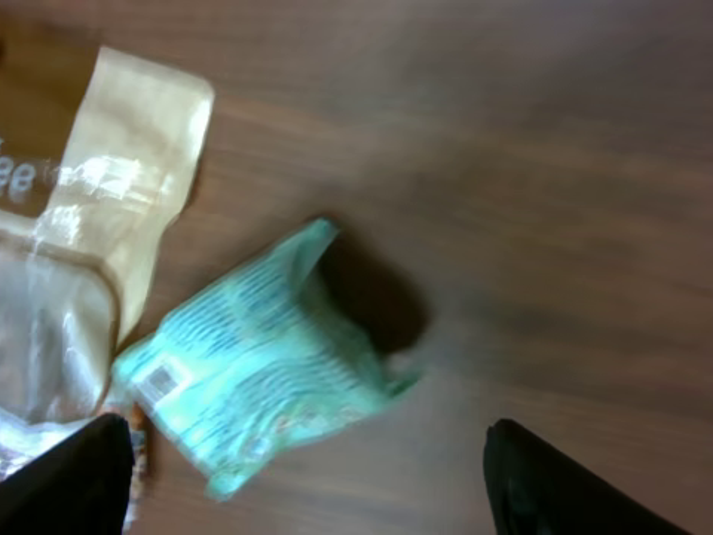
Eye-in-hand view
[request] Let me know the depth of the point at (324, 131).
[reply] 16.5 cm
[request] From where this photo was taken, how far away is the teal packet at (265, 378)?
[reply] 17.3 cm
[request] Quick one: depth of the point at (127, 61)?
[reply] 16.6 cm
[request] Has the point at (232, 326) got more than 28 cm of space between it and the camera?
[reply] no
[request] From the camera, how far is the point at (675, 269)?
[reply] 16.0 cm
